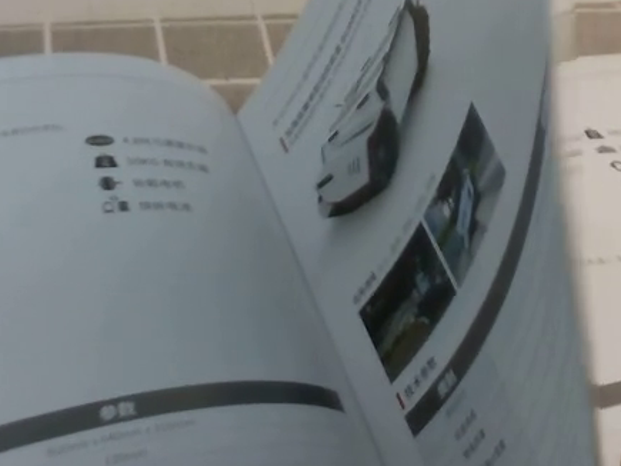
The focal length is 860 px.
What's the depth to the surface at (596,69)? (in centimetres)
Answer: Approx. 49.5 cm
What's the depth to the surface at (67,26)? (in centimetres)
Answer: Approx. 39.2 cm
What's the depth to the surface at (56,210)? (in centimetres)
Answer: Approx. 29.9 cm
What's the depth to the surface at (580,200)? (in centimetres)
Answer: Approx. 40.0 cm
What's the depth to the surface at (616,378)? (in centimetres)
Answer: Approx. 31.2 cm
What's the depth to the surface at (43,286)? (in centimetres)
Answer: Approx. 27.7 cm
